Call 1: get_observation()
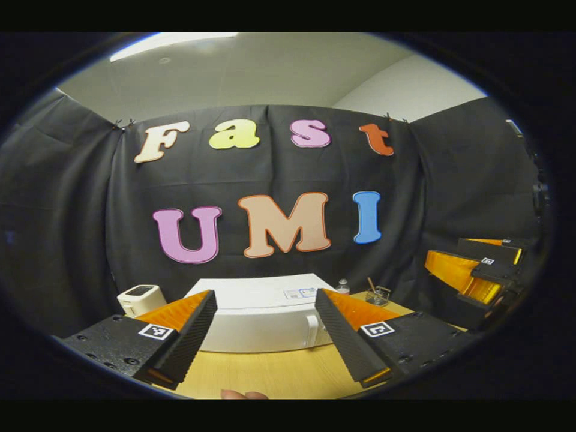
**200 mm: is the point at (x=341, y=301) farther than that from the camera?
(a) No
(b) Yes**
(a) No

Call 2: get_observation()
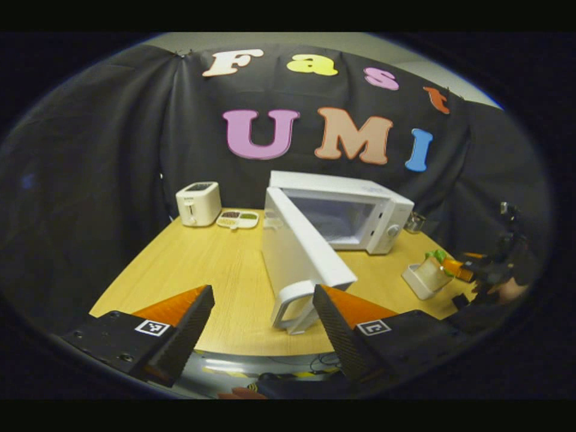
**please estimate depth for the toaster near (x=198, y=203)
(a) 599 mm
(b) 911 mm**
(a) 599 mm

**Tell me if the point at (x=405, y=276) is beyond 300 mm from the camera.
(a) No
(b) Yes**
(b) Yes

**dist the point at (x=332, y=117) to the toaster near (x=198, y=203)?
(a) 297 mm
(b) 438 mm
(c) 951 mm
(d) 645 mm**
(d) 645 mm

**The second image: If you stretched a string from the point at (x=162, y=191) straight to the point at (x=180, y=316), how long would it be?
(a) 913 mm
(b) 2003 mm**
(a) 913 mm

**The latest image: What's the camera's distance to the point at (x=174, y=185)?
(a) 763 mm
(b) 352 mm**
(a) 763 mm

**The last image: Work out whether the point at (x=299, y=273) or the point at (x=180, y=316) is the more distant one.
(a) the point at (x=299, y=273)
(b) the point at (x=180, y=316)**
(a) the point at (x=299, y=273)

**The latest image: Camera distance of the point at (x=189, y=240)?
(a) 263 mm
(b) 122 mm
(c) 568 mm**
(c) 568 mm

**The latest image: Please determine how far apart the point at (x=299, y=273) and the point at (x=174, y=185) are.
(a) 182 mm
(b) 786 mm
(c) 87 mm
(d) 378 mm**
(b) 786 mm

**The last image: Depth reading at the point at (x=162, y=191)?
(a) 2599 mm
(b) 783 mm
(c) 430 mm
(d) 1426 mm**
(b) 783 mm

